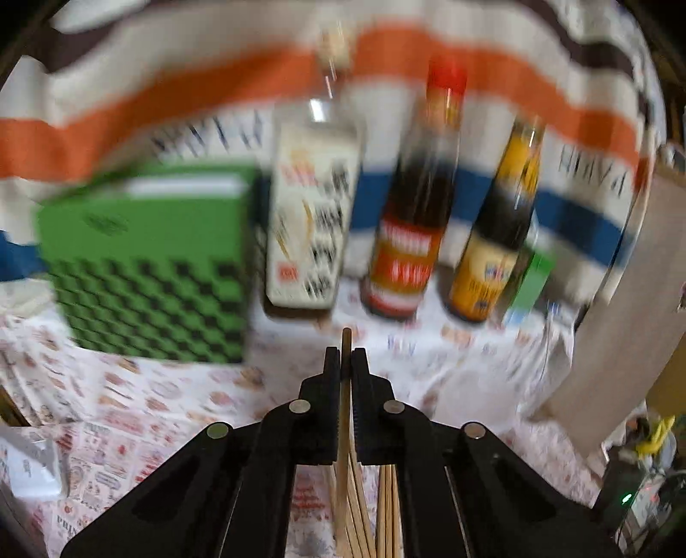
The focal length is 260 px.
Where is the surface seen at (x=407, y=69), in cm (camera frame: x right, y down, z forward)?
(5.7, -18.7, 16.5)

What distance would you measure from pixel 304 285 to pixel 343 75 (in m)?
0.181

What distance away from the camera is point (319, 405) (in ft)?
0.270

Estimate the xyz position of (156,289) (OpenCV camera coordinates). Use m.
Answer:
(-0.124, 0.002, 0.146)

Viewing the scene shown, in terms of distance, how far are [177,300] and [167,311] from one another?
0.015 metres

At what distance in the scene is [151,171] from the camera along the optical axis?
0.206 metres

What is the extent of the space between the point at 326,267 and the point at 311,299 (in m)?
0.036

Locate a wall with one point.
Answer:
[622,301]

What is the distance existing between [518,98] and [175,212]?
1.051 feet

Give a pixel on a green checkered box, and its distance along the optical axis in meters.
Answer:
[150,262], 0.134 meters

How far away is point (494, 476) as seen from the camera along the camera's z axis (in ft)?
0.152

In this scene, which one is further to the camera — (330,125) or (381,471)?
(381,471)

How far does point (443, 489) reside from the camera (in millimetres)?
45

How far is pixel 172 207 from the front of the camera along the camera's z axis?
0.120 m

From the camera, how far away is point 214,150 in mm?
226

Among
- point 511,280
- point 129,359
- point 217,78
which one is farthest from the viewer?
point 511,280

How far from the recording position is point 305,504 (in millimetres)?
208

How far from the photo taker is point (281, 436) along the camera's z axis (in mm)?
66

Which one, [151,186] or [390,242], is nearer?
[151,186]
